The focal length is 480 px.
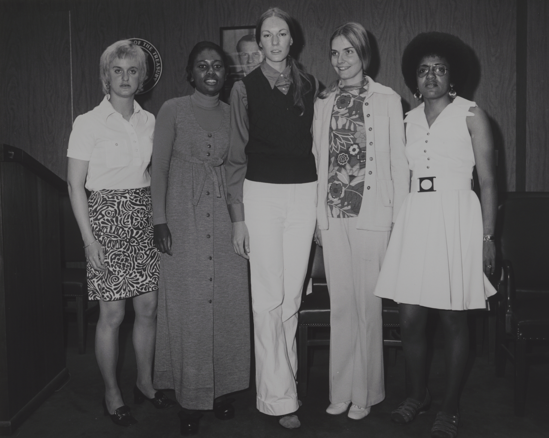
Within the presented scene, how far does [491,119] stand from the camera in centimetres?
369

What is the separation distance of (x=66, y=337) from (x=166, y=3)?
272cm

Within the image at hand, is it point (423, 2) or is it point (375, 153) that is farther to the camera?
point (423, 2)

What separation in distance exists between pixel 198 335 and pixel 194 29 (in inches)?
104

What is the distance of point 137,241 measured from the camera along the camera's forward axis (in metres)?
2.25

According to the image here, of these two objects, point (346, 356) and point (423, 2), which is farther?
point (423, 2)

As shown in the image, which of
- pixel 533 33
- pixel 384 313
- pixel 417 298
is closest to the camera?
pixel 417 298

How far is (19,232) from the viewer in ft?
7.54

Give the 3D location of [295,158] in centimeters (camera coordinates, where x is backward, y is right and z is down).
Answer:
(-213, 9, -27)

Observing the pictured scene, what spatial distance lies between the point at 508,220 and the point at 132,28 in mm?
3180

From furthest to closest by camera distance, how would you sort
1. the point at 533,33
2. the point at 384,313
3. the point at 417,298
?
the point at 533,33, the point at 384,313, the point at 417,298

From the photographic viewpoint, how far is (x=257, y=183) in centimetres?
211

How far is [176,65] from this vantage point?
12.8 feet

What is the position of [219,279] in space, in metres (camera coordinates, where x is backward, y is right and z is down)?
(-2.23, -0.25, 0.28)

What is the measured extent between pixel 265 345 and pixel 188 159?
91 centimetres

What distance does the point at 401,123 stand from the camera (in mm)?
2156

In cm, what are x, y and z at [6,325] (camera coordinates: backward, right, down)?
(-215, -120, 47)

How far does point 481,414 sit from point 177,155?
1924 mm

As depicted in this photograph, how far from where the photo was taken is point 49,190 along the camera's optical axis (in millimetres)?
2680

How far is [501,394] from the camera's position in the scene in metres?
2.61

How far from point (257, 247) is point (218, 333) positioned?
47 centimetres

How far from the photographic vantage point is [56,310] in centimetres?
270

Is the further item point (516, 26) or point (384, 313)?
point (516, 26)
